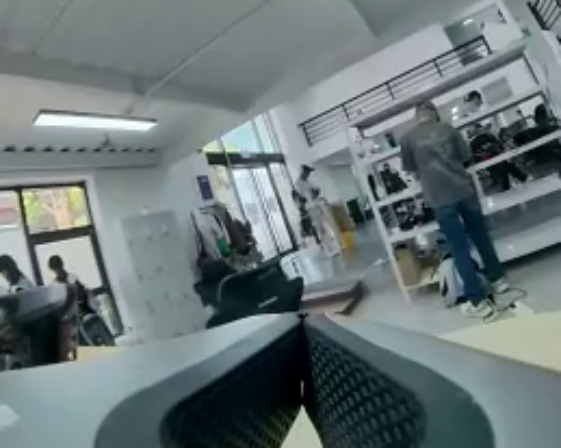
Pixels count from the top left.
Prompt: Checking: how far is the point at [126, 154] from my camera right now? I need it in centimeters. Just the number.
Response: 464.6

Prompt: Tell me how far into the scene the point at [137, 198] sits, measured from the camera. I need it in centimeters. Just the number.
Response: 475.2

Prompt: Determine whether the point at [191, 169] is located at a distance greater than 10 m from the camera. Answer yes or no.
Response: no

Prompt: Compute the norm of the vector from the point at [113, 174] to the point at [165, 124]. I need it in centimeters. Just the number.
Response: 112.8

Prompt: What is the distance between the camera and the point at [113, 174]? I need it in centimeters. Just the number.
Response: 448.6

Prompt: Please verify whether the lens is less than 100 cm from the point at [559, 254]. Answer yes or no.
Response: no

